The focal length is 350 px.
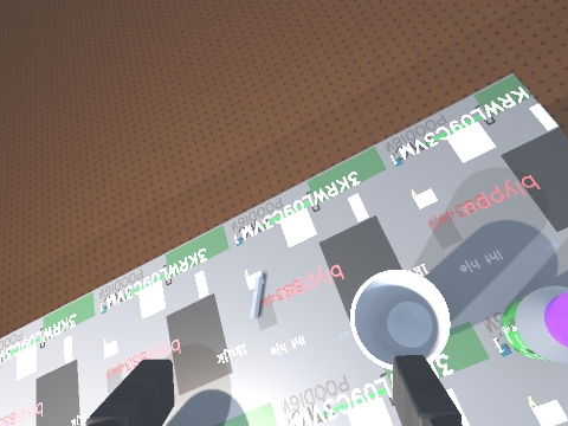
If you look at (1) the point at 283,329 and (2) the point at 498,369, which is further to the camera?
(1) the point at 283,329

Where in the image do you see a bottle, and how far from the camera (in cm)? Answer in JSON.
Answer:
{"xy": [560, 322], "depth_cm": 17.3}

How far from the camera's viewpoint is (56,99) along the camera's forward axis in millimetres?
2102

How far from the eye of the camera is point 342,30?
1.440m

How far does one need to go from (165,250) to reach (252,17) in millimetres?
1143

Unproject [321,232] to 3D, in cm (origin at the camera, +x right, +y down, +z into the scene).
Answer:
(4.2, 2.1, 38.7)

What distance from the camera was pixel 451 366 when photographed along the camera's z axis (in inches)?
11.65

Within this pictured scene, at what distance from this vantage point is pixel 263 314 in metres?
0.383

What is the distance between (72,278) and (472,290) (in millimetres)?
1669

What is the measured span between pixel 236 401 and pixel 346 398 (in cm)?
11.5

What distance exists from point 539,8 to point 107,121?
1.901 metres

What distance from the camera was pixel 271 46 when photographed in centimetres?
157.0

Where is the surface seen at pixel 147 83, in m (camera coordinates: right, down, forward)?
(-0.673, -0.646, 1.829)

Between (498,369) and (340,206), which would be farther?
(340,206)

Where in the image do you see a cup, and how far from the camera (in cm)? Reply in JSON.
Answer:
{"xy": [399, 317], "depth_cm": 32.2}

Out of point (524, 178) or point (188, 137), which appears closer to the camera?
point (524, 178)

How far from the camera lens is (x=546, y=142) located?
0.321 metres

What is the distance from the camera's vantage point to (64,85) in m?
2.119

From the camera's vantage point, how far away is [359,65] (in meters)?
1.348
